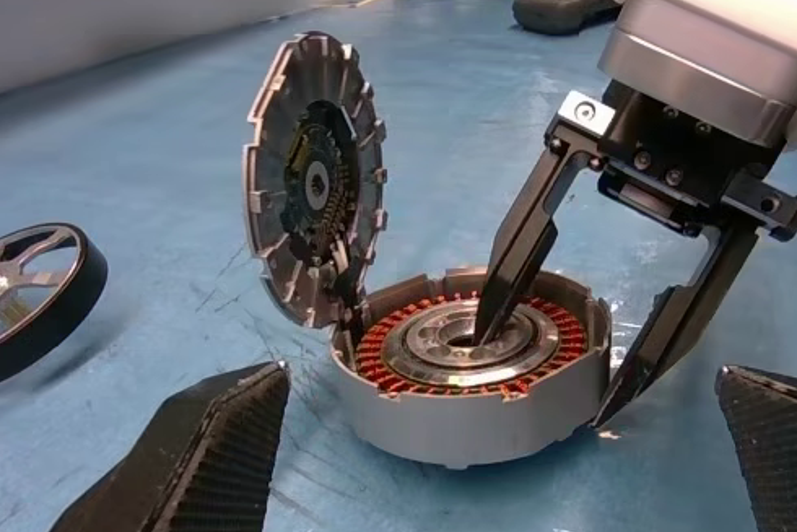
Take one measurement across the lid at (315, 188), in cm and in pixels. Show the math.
Physical size ≈ 8.1 cm
Edge pixels: (315, 33), (315, 326)
Apparent size = 326 - 33 = 293 px
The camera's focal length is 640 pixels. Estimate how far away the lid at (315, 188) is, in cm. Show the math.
Distance = focal length × physical size / apparent size = 640 × 8.1 / 293 = 17.7 cm
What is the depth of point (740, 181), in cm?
17.5
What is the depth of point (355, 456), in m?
0.21
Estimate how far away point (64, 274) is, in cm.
25.3
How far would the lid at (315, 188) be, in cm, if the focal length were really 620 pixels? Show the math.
Distance = focal length × physical size / apparent size = 620 × 8.1 / 293 = 17.1 cm
